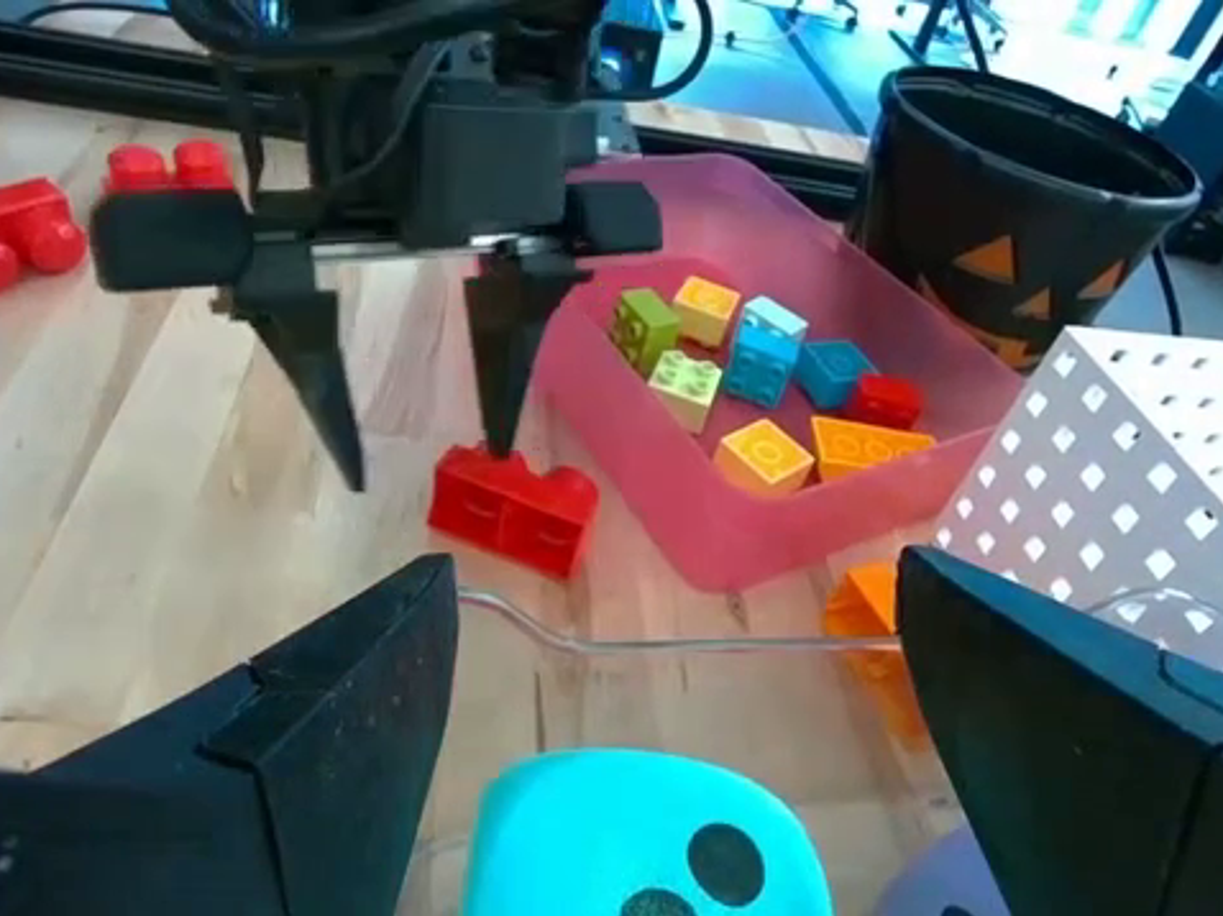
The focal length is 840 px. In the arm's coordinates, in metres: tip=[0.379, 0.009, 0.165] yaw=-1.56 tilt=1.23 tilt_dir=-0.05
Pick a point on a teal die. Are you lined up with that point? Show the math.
Teal die: pixel (623, 832)
Where the gripper would land if lowered straight down: (599, 897)
Gap right in the image ≈ 0.005 m
Gap up in the image ≈ 0.014 m
Image right, in the arm's axes = (cos(yaw), sin(yaw)) = (cos(-1.56), sin(-1.56)) = (0.011, -1.000)
Image up, in the arm's axes = (-sin(yaw), cos(yaw)) = (1.000, 0.011)
Move = gap right × image right + gap up × image up = 0.005 × (0.011, -1.000) + 0.014 × (1.000, 0.011) = (0.014, -0.005) m
New position = tip + move = (0.379, 0.009) + (0.014, -0.005) = (0.393, 0.004) m
Distance to move = √(0.014² + (-0.005)²) = 0.015 m
Lined up (within 0.02 m)? 0.015 < 0.02, so yes
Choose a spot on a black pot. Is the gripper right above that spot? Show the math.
Black pot: pixel (1032, 218)
Where the gripper would land if lowered straight down: (599, 897)
Gap right in the image ≈ 0.205 m
Gap up in the image ≈ 0.318 m
Image right, in the arm's axes = (cos(yaw), sin(yaw)) = (cos(-1.56), sin(-1.56)) = (0.011, -1.000)
Image up, in the arm's axes = (-sin(yaw), cos(yaw)) = (1.000, 0.011)
Move = gap right × image right + gap up × image up = 0.205 × (0.011, -1.000) + 0.318 × (1.000, 0.011) = (0.320, -0.202) m
New position = tip + move = (0.379, 0.009) + (0.320, -0.202) = (0.699, -0.193) m
Distance to move = √(0.320² + (-0.202)²) = 0.378 m
Lined up (within 0.02 m)? 0.378 ≥ 0.02, so no
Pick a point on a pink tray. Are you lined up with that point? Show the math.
Pink tray: pixel (684, 523)
Where the gripper would land if lowered straight down: (599, 897)
Gap right in the image ≈ 0.039 m
Gap up in the image ≈ 0.167 m
Image right, in the arm's axes = (cos(yaw), sin(yaw)) = (cos(-1.56), sin(-1.56)) = (0.011, -1.000)
Image up, in the arm's axes = (-sin(yaw), cos(yaw)) = (1.000, 0.011)
Move = gap right × image right + gap up × image up = 0.039 × (0.011, -1.000) + 0.167 × (1.000, 0.011) = (0.167, -0.037) m
New position = tip + move = (0.379, 0.009) + (0.167, -0.037) = (0.546, -0.028) m
Distance to move = √(0.167² + (-0.037)²) = 0.171 m
Lined up (within 0.02 m)? 0.171 ≥ 0.02, so no
